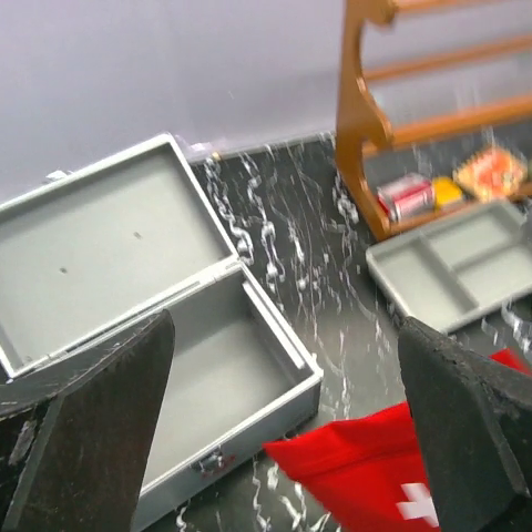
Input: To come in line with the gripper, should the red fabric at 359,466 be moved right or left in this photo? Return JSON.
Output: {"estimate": "left"}
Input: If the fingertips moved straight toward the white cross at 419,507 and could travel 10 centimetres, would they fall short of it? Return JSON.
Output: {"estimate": true}
